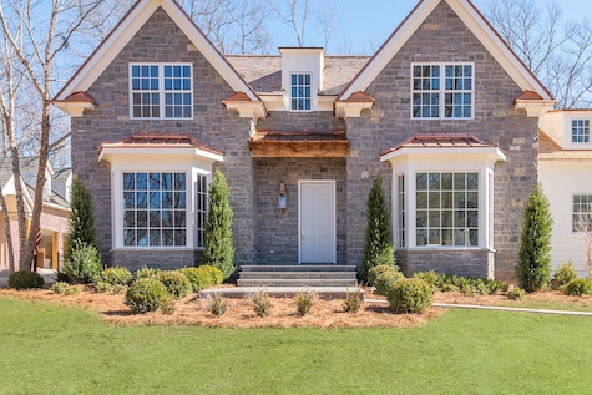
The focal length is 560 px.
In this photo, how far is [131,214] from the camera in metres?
15.5

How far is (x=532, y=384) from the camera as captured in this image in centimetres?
649

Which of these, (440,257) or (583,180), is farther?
(583,180)

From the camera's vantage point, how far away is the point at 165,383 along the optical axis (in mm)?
6698

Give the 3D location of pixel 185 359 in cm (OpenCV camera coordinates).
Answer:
(-151, 222, 766)

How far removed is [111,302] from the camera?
12.3 metres

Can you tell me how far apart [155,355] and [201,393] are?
1751 millimetres

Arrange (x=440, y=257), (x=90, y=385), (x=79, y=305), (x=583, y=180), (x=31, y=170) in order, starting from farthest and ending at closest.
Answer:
(x=31, y=170), (x=583, y=180), (x=440, y=257), (x=79, y=305), (x=90, y=385)

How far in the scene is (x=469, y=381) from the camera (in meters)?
6.60

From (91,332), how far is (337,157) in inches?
367

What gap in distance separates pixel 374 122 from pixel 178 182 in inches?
226

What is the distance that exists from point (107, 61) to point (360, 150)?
7.64 meters

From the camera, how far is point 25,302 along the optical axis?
12564mm

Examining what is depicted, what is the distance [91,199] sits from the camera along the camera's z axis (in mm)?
15511

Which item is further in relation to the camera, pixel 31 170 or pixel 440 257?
pixel 31 170

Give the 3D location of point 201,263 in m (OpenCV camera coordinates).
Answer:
(-2.58, 1.81, 15.41)

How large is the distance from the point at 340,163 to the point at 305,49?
3738 mm

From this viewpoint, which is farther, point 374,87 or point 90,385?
point 374,87

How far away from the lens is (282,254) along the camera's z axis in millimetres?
16984

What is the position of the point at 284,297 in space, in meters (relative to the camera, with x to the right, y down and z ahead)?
(-0.25, 2.26, 12.67)

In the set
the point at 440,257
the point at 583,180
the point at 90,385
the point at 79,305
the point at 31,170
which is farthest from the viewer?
the point at 31,170

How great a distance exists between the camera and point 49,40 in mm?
17971

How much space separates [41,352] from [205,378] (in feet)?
9.16
